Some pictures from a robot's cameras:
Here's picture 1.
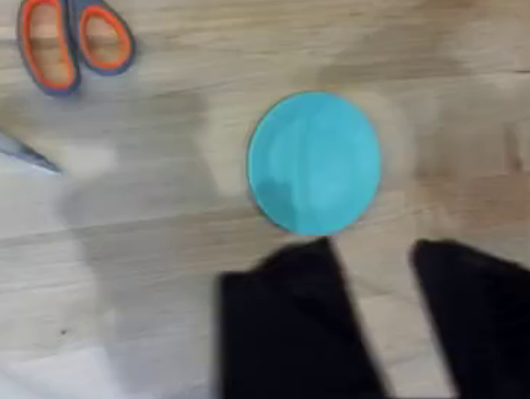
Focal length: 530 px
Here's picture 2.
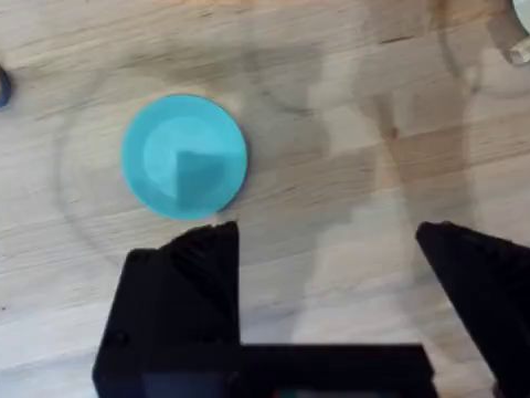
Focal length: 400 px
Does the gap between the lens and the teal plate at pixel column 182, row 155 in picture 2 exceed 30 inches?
no
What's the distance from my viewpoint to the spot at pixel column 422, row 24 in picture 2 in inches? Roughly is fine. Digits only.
15
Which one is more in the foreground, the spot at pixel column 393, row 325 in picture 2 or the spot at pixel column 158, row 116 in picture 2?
spot at pixel column 158, row 116 in picture 2
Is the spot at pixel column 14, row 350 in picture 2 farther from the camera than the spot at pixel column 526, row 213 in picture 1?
no
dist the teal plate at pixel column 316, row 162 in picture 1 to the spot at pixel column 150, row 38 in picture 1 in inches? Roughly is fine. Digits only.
6
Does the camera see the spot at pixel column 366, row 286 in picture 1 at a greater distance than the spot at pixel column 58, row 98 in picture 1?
yes
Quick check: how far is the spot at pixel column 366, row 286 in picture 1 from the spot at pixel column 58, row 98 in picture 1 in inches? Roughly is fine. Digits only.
11
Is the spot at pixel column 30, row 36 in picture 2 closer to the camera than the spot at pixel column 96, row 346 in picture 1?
yes
